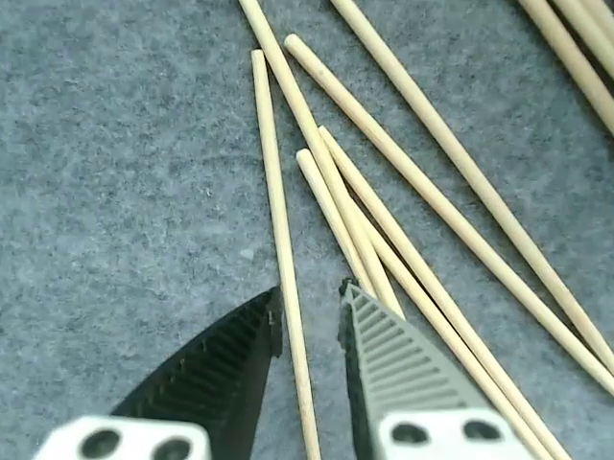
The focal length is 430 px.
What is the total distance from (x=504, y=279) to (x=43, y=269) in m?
0.177

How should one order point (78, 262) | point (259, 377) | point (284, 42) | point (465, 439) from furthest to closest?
point (78, 262) → point (284, 42) → point (259, 377) → point (465, 439)

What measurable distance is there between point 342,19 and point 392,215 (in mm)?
69

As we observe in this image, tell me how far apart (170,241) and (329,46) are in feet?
0.298

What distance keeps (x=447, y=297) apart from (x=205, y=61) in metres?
0.122

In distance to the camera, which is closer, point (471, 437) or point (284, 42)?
point (471, 437)

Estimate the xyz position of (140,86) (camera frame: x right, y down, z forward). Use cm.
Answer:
(-5.9, -5.1, 15.5)

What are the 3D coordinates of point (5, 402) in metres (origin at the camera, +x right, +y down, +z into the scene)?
(-0.131, 0.075, 0.187)

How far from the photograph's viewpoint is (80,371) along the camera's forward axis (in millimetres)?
181

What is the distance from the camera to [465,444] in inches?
2.83

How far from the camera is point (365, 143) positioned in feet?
0.502

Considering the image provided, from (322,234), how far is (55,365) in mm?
125

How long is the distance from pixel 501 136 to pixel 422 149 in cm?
2.7

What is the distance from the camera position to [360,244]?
6.23 inches

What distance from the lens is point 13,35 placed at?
15.4 cm

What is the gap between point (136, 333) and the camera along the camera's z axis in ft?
0.576

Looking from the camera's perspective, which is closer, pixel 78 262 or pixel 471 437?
pixel 471 437

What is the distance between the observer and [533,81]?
14.6cm

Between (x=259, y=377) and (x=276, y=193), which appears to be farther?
(x=276, y=193)

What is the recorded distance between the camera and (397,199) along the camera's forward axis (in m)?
0.157

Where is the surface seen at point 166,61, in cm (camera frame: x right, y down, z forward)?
(-4.9, -5.9, 15.2)

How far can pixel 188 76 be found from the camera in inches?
6.01

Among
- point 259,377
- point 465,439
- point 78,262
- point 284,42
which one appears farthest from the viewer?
point 78,262
